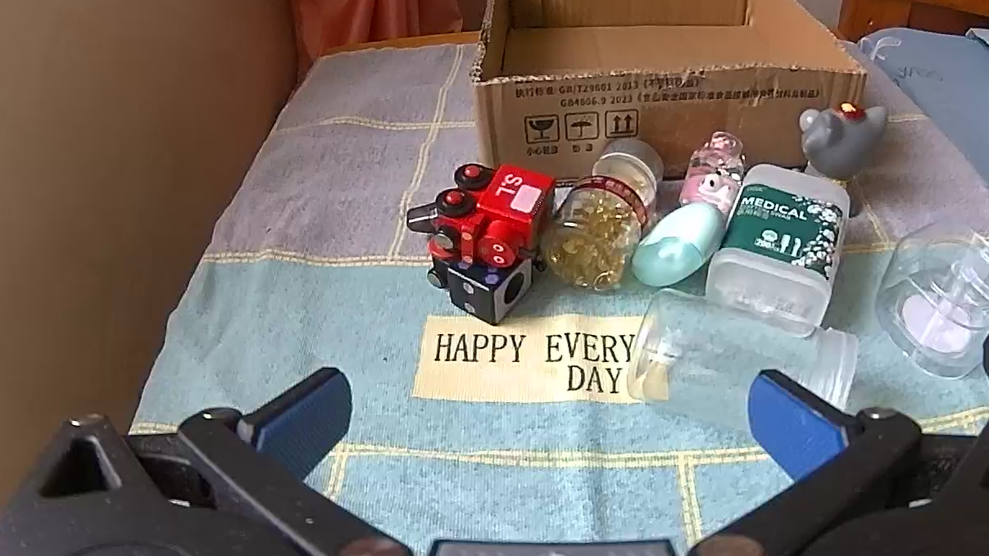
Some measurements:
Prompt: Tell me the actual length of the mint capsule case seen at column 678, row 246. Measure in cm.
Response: Around 5.3 cm long.

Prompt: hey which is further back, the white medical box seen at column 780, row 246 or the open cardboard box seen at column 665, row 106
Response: The open cardboard box lies farther out.

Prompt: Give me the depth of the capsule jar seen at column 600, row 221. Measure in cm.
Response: Around 31.3 cm.

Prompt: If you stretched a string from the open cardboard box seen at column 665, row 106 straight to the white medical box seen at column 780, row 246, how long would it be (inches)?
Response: My estimate is 4.7 in.

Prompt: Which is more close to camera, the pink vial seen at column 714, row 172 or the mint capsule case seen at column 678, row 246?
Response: Closer: the mint capsule case

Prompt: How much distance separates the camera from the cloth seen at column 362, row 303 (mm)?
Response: About 323 mm from the camera.

